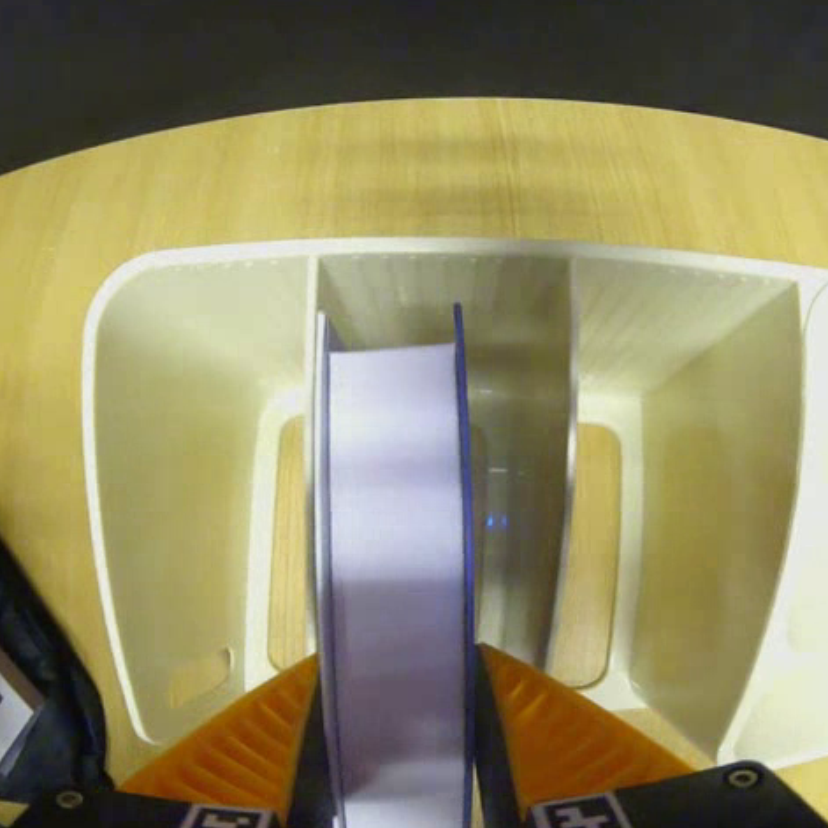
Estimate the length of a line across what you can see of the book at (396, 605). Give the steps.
Physical size ~ 4.0 cm
Edge pixels: (318, 607), (473, 605)
Size in pixels = sqrt((473 - 318)**2 + (607 - 605)**2) = 155 px
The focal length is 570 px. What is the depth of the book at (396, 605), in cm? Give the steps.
Distance from the camera = focal length * physical size / size in pixels = 570 * 4.0 / 155 = 14.7 cm
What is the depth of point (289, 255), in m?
0.16
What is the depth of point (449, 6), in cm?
22.8
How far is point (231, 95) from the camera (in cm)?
34.6
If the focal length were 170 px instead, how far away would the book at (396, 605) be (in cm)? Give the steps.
Distance from the camera = focal length * physical size / size in pixels = 170 * 4.0 / 155 = 4.4 cm
